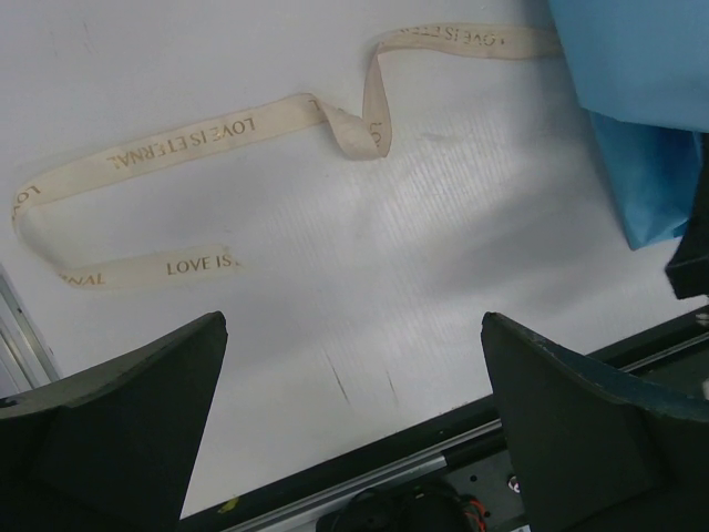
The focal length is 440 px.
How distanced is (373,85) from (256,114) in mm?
93

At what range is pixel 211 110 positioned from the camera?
1.108 feet

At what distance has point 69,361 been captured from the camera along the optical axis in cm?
36.4

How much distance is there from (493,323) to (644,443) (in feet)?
0.25

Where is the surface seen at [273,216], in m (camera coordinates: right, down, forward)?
(-0.064, -0.053, 0.354)

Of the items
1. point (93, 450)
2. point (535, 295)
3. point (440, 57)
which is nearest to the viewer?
point (93, 450)

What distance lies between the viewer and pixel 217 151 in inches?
13.51

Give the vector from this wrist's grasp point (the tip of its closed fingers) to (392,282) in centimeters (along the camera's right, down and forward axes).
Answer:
(3.3, -1.9, 22.2)

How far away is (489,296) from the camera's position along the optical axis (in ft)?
1.25

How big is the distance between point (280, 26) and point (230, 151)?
10.0 cm

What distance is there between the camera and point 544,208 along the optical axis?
1.218 feet

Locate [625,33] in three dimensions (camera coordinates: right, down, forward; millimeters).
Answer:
(172, -160, 280)

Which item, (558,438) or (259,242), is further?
(259,242)

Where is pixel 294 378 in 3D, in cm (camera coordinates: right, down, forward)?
(-5.1, 7.9, 37.9)

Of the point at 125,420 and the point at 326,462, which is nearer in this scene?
the point at 125,420

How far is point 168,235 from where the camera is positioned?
1.152ft

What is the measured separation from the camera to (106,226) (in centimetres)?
34.7

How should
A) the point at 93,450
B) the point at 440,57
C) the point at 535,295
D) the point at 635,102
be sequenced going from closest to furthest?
the point at 93,450, the point at 635,102, the point at 440,57, the point at 535,295

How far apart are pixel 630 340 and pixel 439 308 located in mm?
178

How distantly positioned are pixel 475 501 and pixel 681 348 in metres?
0.23

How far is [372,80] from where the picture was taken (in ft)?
1.12

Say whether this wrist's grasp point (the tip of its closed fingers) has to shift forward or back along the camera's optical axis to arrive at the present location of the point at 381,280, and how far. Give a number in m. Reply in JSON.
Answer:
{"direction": "forward", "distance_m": 0.221}

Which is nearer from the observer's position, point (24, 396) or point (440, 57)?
point (24, 396)

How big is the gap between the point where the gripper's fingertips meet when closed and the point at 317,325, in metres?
0.23

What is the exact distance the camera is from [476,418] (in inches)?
15.79

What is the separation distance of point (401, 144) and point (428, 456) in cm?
27.0

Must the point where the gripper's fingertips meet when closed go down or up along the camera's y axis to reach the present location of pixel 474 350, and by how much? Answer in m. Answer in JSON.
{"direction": "down", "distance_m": 0.040}
